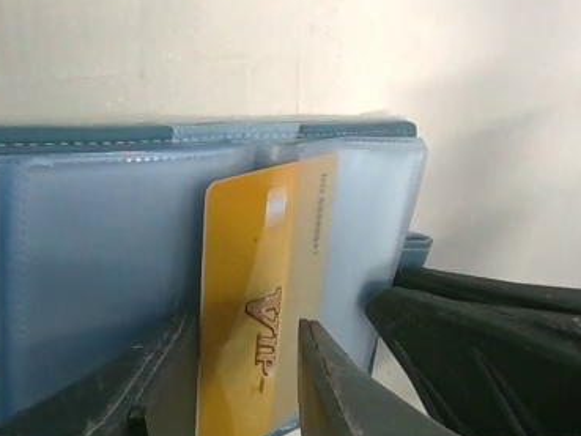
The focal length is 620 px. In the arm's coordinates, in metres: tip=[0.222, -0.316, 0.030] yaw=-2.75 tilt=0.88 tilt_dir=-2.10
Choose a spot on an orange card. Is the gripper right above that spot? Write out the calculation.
Orange card: at (252, 299)
Spot straight below the gripper: (208, 306)
Error right in the picture ≈ 0.016 m
Error up in the picture ≈ -0.003 m
Picture right, in the arm's axes = (cos(yaw), sin(yaw)) = (cos(-2.75), sin(-2.75)) = (-0.924, -0.382)
Picture up, in the arm's axes = (-sin(yaw), cos(yaw)) = (0.382, -0.924)
Move = error right · picture right + error up · picture up = 0.016 · (-0.924, -0.382) + (-0.003) · (0.382, -0.924) = (-0.016, -0.003) m
Goal = tip + move = (0.222, -0.316) + (-0.016, -0.003) = (0.206, -0.319) m
Length of the move = √((-0.016)² + (-0.003)²) = 0.016 m
Lined up (within 0.02 m)? 0.016 < 0.02, so yes
